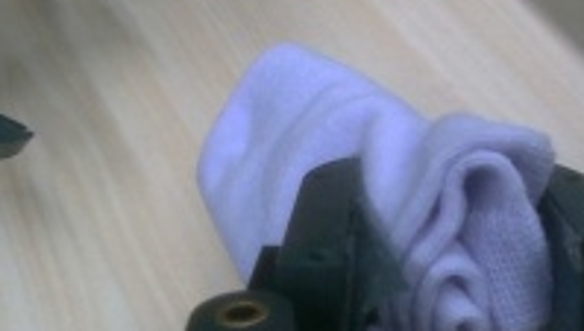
Give the depth of the point at (130,159) relative to the camera. [millimetres]
228 mm

From this vantage point, how far off is the point at (435,276)? [millimetres]
79 mm

nearer the camera? the wooden table at (124,124) or the rolled-up pale lilac sock at (406,241)
The rolled-up pale lilac sock

What's the depth of the point at (227,45) in this frame? [millimetres]
241 mm

